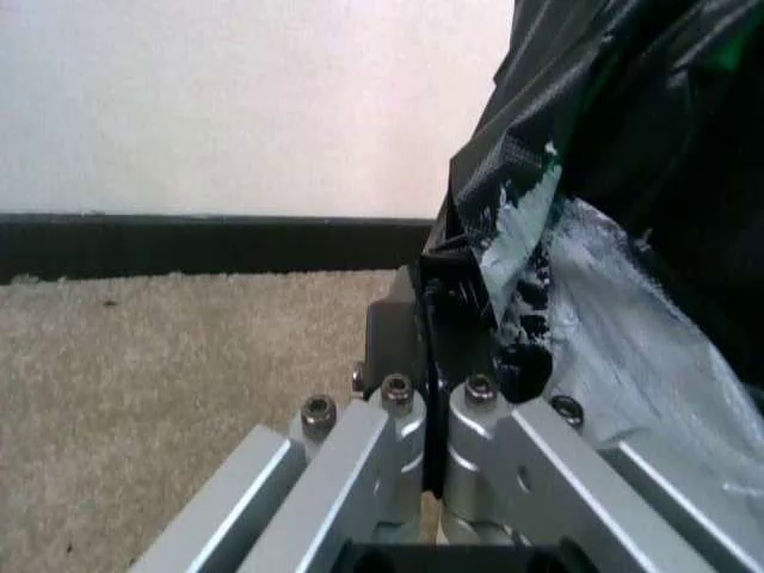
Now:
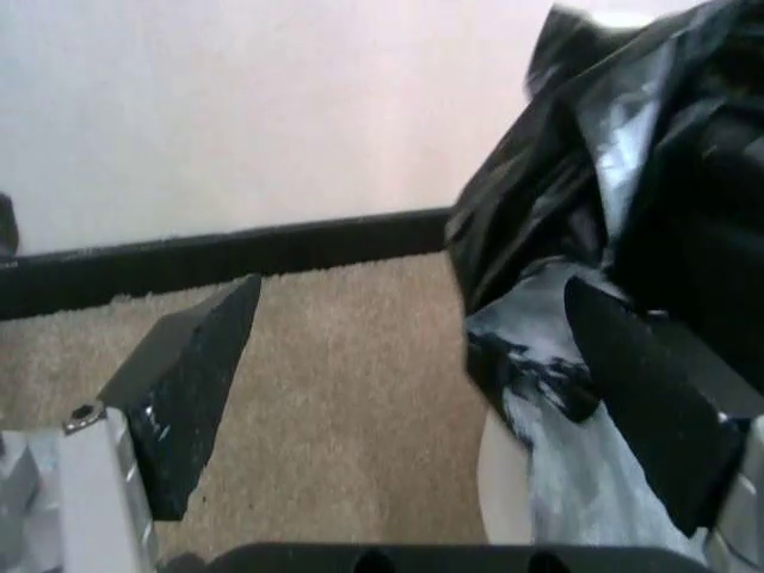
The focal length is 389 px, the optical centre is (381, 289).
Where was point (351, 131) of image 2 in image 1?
[318, 114]
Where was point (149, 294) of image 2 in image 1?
[63, 278]
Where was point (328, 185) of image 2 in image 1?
[289, 175]
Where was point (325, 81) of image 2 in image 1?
[287, 49]
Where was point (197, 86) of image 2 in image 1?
[126, 30]
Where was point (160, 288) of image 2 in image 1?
[76, 273]
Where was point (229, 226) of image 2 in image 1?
[167, 208]
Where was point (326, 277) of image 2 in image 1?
[283, 282]
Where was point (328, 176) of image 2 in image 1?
[289, 163]
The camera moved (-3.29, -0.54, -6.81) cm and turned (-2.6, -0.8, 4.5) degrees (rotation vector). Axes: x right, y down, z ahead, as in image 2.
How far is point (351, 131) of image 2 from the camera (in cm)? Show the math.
In image 1: (318, 114)
Lens distortion: small, but non-square pixels can throw off triangulation
Depth by eye ≈ 43.9 cm
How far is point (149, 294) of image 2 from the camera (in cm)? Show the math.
In image 1: (63, 278)
Lens distortion: small
With the camera's turn undone = (63, 278) rotated by (2.6, 0.8, -4.5) degrees = (71, 285)
Shift in x = 71 - 149 = -78 px
Pixels from centre = 71 - 381 = -310 px
Depth = (focal length · move right - pixels from centre · move ahead) / shift = (389 · (-3.29) - (-310) · (-6.81)) / (-78) = (-1279.81 - 2111.1) / (-78) = -3390.91 / (-78) = 43.5 cm
